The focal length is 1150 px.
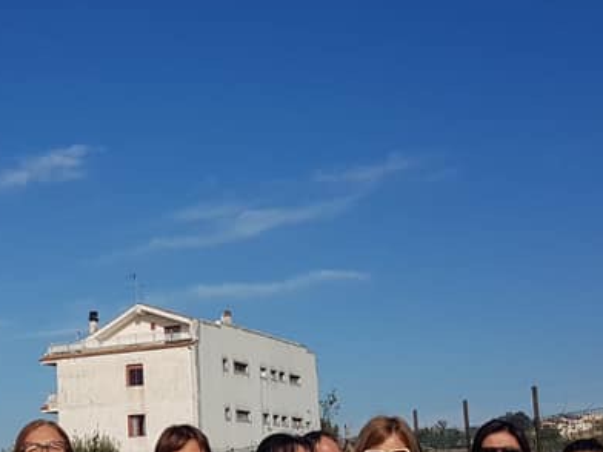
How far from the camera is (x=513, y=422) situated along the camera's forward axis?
5.06m

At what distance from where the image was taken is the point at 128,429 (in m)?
67.0

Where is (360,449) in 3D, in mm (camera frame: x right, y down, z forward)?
(246, 934, 4792)

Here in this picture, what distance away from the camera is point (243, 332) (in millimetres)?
73787

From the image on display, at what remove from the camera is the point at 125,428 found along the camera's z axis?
67026 mm

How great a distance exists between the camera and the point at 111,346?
225 ft

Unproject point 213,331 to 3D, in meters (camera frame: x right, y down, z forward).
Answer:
(-5.29, 6.33, 68.67)

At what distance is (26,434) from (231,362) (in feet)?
221

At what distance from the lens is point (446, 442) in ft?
50.3

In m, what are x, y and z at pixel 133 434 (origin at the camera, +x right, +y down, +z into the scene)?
(-9.94, 12.36, 67.04)

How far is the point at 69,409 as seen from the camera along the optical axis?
68415mm

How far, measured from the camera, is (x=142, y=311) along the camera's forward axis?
69748 millimetres

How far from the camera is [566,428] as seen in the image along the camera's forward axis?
11.7m
